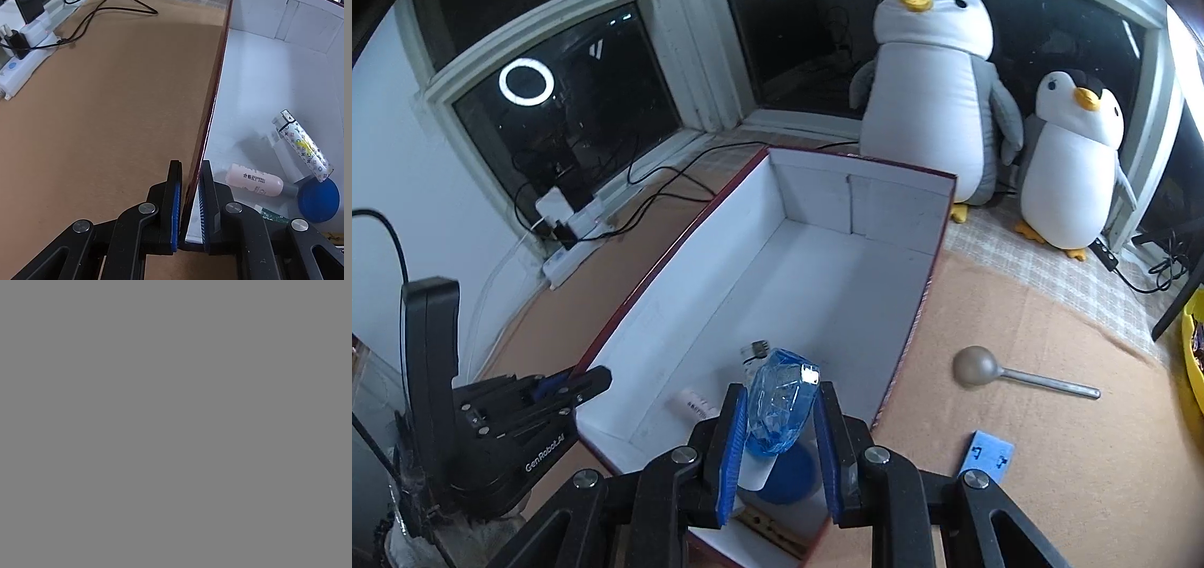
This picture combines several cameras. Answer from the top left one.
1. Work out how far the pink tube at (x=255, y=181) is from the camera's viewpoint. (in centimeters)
18.2 centimeters
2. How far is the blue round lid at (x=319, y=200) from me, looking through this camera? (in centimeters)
17.2 centimeters
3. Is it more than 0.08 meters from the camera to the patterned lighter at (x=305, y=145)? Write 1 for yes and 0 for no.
1
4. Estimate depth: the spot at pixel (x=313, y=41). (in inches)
10.5 inches
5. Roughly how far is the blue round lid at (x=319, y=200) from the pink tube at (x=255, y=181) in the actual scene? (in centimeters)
7.7 centimeters
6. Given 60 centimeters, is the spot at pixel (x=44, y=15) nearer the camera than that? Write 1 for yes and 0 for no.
1
